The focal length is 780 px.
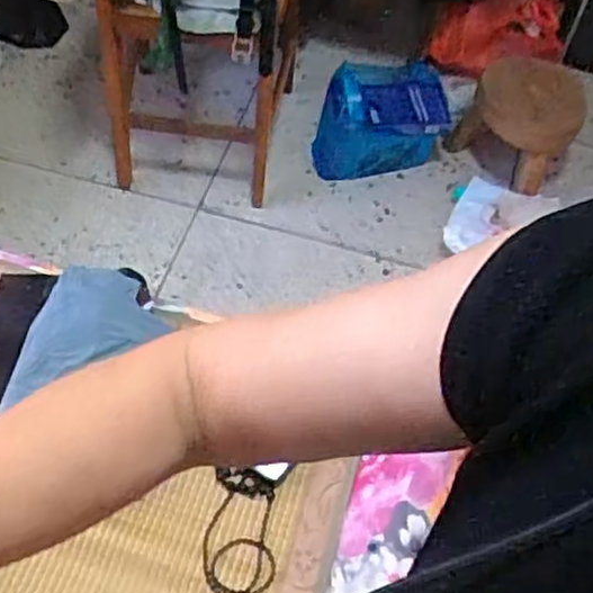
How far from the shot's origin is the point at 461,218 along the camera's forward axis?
1.80 m

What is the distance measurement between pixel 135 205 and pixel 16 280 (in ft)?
3.08

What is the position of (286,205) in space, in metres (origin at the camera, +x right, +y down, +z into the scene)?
(-0.025, -0.218, 1.883)

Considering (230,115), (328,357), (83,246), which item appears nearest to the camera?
(328,357)

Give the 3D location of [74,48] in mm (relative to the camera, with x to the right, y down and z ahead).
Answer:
(-578, -645, 2037)

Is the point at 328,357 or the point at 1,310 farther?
the point at 1,310

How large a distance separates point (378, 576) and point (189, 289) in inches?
36.72

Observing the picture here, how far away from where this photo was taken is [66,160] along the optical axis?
1919 mm

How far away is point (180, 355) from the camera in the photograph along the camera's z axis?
38.2 cm

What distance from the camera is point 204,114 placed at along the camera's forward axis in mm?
2042

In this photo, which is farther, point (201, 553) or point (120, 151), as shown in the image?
point (120, 151)

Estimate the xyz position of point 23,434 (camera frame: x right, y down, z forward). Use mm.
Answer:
(-121, 61, 340)

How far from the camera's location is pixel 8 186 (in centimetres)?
185.1

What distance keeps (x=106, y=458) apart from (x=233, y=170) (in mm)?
1588

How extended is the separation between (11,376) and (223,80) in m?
1.29

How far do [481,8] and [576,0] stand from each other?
8.40 inches

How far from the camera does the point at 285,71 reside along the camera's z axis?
2.03 meters

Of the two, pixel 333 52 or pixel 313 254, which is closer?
pixel 313 254

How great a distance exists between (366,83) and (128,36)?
0.55m

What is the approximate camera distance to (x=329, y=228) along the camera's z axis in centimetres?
186.9

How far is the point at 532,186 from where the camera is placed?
1935 mm

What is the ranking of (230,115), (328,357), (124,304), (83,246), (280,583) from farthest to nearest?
(230,115) → (83,246) → (124,304) → (280,583) → (328,357)

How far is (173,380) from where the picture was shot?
373 millimetres
